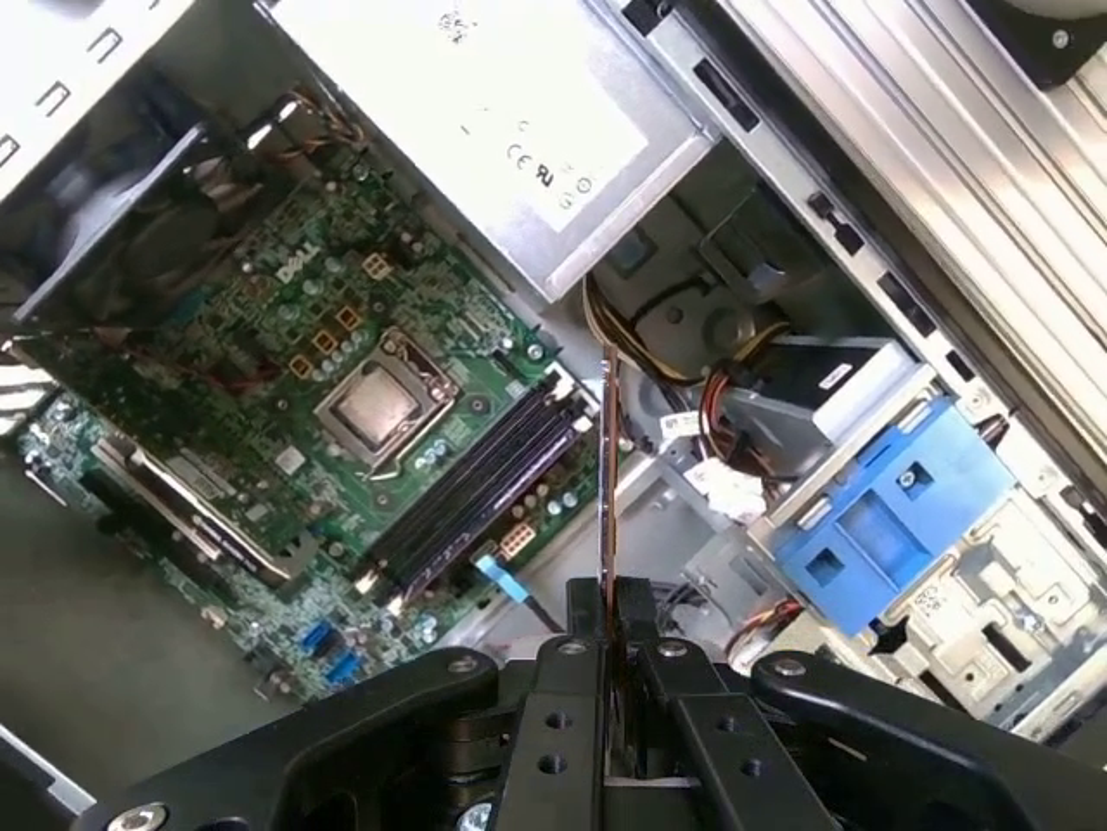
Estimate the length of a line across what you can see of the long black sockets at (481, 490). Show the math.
True size ≈ 3.8 cm
Opposite edges: (455, 464), (502, 511)
Size in the image = √((502 − 455)² + (511 − 464)²) = 66 px
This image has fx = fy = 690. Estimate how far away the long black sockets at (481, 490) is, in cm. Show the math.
Distance from the camera = focal length × true size ÷ size in the image = 690 × 3.8 ÷ 66 = 39.7 cm
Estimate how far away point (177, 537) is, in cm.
36.6
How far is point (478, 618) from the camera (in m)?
0.405
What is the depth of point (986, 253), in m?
0.380
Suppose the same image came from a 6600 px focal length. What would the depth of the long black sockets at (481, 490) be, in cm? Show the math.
Distance from the camera = focal length × true size ÷ size in the image = 6600 × 3.8 ÷ 66 = 380.0 cm
